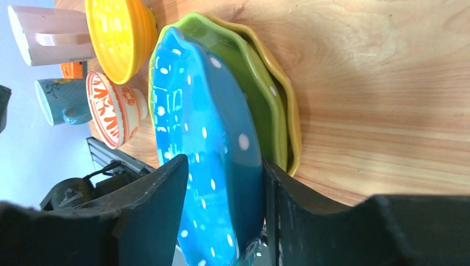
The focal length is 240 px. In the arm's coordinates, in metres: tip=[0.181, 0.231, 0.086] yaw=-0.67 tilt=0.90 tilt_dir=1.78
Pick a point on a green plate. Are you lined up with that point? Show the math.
Green plate: at (222, 41)
Going straight down, the gripper lands at: (286, 131)
Error right in the picture ≈ -0.034 m
Error up in the picture ≈ 0.070 m
Picture right, in the arm's axes = (cos(yaw), sin(yaw)) = (cos(-0.67), sin(-0.67)) = (0.784, -0.621)
Picture up, in the arm's axes = (-sin(yaw), cos(yaw)) = (0.621, 0.784)
Move = error right × picture right + error up × picture up = -0.034 × (0.784, -0.621) + 0.070 × (0.621, 0.784) = (0.017, 0.076) m
Goal = tip + move = (0.181, 0.231) + (0.017, 0.076) = (0.198, 0.307) m
Length of the move = √(0.017² + 0.076²) = 0.078 m
Lined up (within 0.02 m)? 0.078 ≥ 0.02, so no
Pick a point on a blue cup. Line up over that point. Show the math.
Blue cup: at (61, 92)
Going straight down, the gripper lands at: (286, 131)
Error right in the picture ≈ -0.395 m
Error up in the picture ≈ -0.005 m, ignoring height (the point only appears above the landing spot because of the viewpoint)
Picture right, in the arm's axes = (cos(yaw), sin(yaw)) = (cos(-0.67), sin(-0.67)) = (0.784, -0.621)
Picture up, in the arm's axes = (-sin(yaw), cos(yaw)) = (0.621, 0.784)
Move = error right × picture right + error up × picture up = -0.395 × (0.784, -0.621) + (-0.005) × (0.621, 0.784) = (-0.313, 0.241) m
Goal = tip + move = (0.181, 0.231) + (-0.313, 0.241) = (-0.132, 0.472) m
Length of the move = √((-0.313)² + 0.241²) = 0.395 m
Lined up already (within 0.02 m)? 0.395 ≥ 0.02, so no
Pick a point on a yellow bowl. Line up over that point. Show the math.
Yellow bowl: at (123, 49)
Going straight down, the gripper lands at: (286, 131)
Error right in the picture ≈ -0.230 m
Error up in the picture ≈ 0.064 m
Picture right, in the arm's axes = (cos(yaw), sin(yaw)) = (cos(-0.67), sin(-0.67)) = (0.784, -0.621)
Picture up, in the arm's axes = (-sin(yaw), cos(yaw)) = (0.621, 0.784)
Move = error right × picture right + error up × picture up = -0.230 × (0.784, -0.621) + 0.064 × (0.621, 0.784) = (-0.141, 0.193) m
Goal = tip + move = (0.181, 0.231) + (-0.141, 0.193) = (0.040, 0.424) m
Length of the move = √((-0.141)² + 0.193²) = 0.239 m
Lined up already (within 0.02 m)? 0.239 ≥ 0.02, so no
